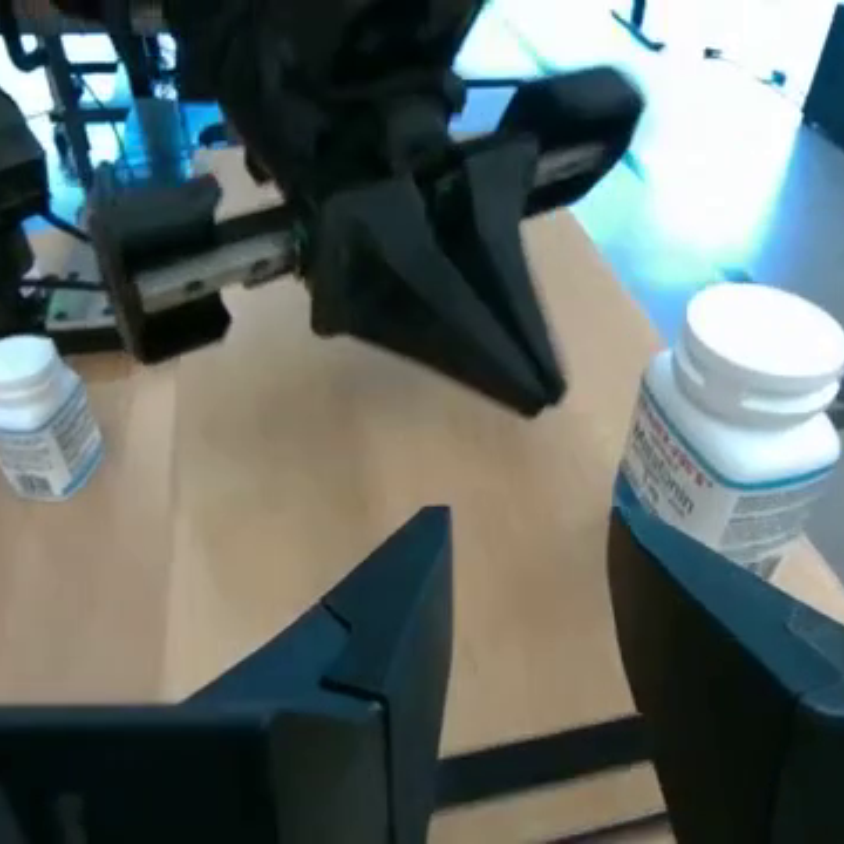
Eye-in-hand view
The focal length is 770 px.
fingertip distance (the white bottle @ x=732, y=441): 91 millimetres
